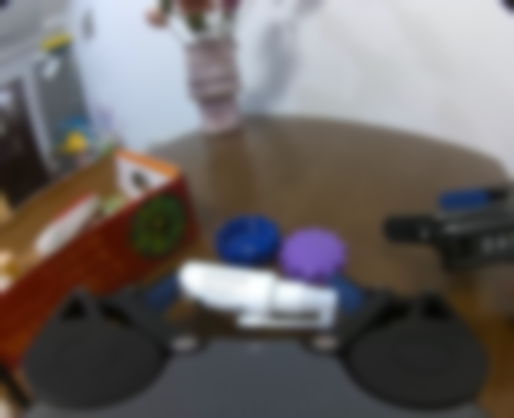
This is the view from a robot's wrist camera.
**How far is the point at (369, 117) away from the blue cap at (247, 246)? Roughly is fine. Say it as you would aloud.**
Fifty-one centimetres.

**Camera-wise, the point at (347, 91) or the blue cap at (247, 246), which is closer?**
The blue cap at (247, 246).

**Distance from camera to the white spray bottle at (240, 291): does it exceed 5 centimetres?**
Yep.

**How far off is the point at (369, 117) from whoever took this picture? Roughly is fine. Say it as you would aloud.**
Fifty-two centimetres.

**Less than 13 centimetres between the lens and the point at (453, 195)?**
Nope.

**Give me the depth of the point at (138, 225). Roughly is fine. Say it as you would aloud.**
Seventeen centimetres.

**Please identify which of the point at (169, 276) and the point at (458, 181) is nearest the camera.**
The point at (169, 276).

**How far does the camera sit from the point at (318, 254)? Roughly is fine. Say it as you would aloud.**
Seventeen centimetres.

